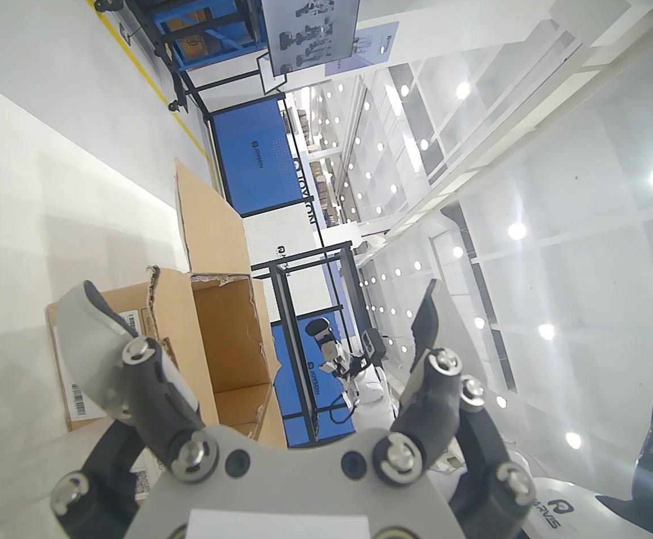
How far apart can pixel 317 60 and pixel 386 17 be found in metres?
1.118

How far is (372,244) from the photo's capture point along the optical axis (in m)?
7.059

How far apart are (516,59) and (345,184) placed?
3589 millimetres

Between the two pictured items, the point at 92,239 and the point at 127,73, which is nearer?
the point at 92,239

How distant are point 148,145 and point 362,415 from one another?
2195mm

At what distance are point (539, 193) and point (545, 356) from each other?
266.5cm

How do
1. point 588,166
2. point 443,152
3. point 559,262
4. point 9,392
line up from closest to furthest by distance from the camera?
point 9,392 → point 588,166 → point 559,262 → point 443,152

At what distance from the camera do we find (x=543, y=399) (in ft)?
15.802

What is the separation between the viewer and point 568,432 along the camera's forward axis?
14.476 ft

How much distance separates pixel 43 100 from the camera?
95.7cm

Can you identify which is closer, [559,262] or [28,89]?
[28,89]

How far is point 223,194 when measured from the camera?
11.614ft

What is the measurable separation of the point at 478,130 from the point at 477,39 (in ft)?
5.148

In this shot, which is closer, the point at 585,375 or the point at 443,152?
the point at 585,375

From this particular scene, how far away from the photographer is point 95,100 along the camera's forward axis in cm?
131.7

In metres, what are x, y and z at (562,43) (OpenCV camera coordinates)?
(3.324, -3.162, 3.742)

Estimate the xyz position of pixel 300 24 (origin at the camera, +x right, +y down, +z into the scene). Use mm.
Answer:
(-219, -2123, 2267)

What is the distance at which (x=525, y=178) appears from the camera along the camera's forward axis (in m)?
4.702

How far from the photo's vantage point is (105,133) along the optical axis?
135.4 centimetres

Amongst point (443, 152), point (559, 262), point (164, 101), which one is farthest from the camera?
point (443, 152)

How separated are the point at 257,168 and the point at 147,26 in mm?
1835

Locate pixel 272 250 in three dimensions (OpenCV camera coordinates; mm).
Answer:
(-700, -237, 3471)

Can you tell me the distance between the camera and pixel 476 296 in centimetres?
585.0
